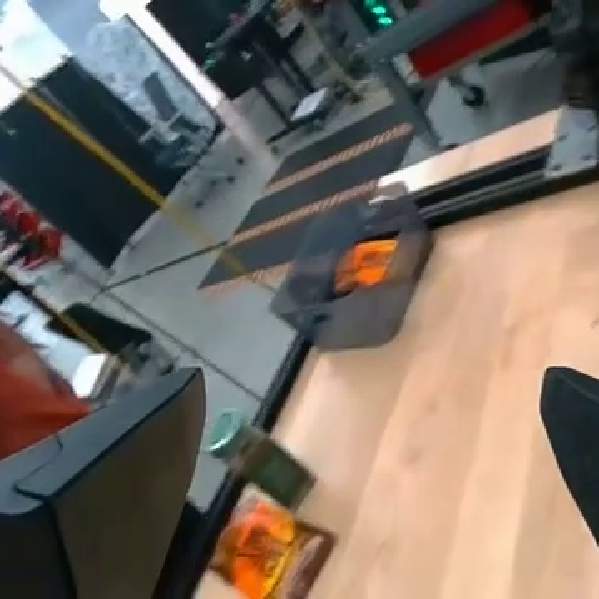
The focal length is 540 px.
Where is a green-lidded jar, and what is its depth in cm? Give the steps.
Position in the image: (258, 460)
Edge pixels: (244, 478), (273, 441)
Apparent size = √((273 - 244)² + (478 - 441)²) = 47 px
True size ≈ 4.0 cm
Depth = focal length · true size / apparent size = 540 · 4.0 / 47 = 46.0 cm
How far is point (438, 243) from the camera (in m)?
0.659
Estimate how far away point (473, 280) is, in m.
0.571
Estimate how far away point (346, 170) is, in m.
3.476
